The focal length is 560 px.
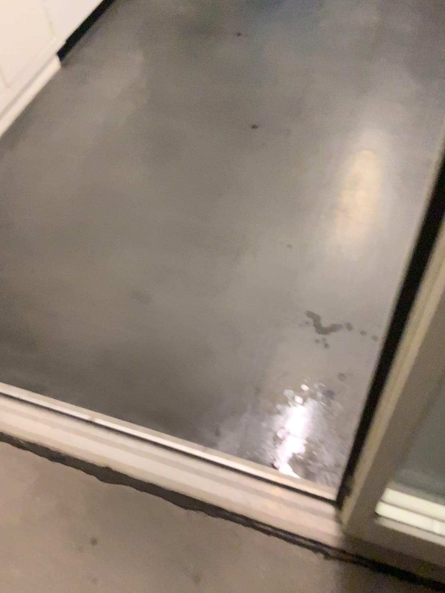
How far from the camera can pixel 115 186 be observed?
1.81 meters

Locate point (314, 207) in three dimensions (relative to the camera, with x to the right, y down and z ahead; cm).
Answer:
(28, -27, 170)

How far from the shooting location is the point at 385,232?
161 cm

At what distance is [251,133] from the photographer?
193 cm

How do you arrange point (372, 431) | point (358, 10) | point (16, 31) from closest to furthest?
point (372, 431)
point (16, 31)
point (358, 10)

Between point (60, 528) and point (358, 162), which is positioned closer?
point (60, 528)

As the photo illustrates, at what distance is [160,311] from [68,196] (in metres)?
0.57

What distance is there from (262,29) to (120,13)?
677 millimetres

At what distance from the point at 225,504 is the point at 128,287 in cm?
66

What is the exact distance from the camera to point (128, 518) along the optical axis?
1.15m

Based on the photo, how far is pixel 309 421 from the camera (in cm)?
129

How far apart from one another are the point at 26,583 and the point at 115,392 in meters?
0.44

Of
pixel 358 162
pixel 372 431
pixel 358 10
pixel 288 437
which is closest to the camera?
pixel 372 431

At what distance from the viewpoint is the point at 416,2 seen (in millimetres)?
2391

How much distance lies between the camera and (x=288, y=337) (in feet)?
4.66

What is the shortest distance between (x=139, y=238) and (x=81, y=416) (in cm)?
60

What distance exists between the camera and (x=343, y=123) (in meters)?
1.93

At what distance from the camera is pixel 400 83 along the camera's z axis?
2040mm

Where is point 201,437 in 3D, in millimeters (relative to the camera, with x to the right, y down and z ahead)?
(-46, 318, 1273)

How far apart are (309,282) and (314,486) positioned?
0.56m

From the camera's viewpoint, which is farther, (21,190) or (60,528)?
(21,190)

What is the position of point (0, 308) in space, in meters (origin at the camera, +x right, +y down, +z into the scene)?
(-0.61, 0.03, 1.54)
